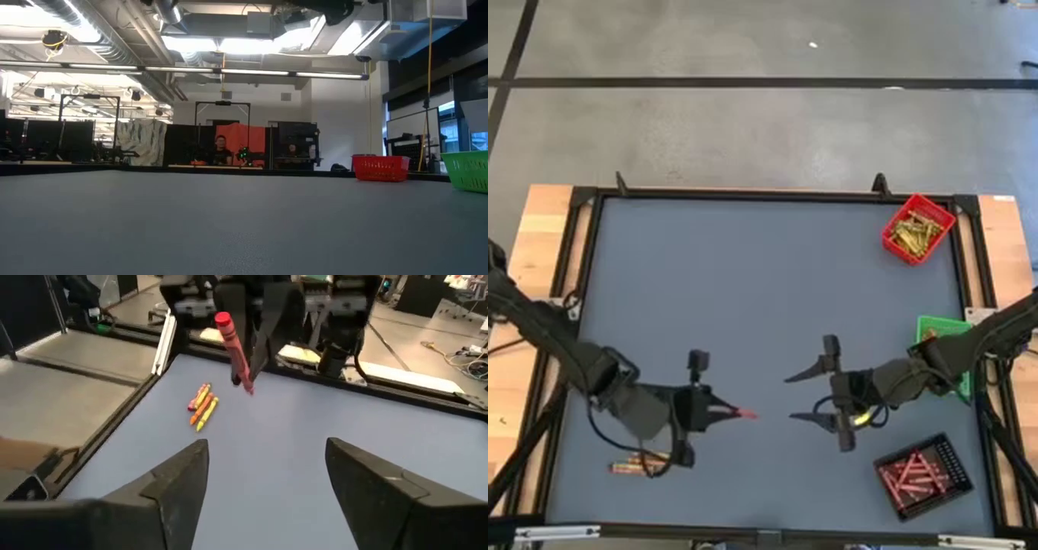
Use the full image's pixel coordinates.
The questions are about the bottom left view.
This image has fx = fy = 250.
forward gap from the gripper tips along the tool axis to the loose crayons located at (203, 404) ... 313 mm.
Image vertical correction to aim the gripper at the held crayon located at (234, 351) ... Up.
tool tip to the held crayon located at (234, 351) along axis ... 42 mm.
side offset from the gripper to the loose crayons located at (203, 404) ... 79 mm to the left.
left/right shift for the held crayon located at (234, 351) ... 15 mm to the left.
